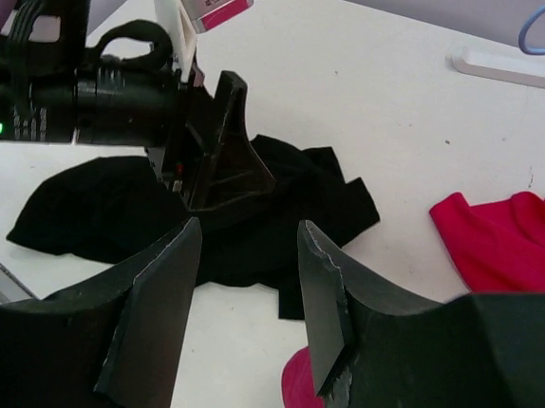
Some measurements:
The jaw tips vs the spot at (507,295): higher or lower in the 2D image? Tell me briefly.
In the 2D image, the jaw tips appear higher than the spot at (507,295).
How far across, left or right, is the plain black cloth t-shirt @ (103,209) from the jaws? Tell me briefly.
0.211 m to the left.
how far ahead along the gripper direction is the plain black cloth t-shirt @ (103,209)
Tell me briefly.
Approximately 0.206 m.
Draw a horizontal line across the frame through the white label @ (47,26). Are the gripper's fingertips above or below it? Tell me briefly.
In the frame, the gripper's fingertips are below the white label @ (47,26).
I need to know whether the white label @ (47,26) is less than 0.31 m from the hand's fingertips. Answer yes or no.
Yes
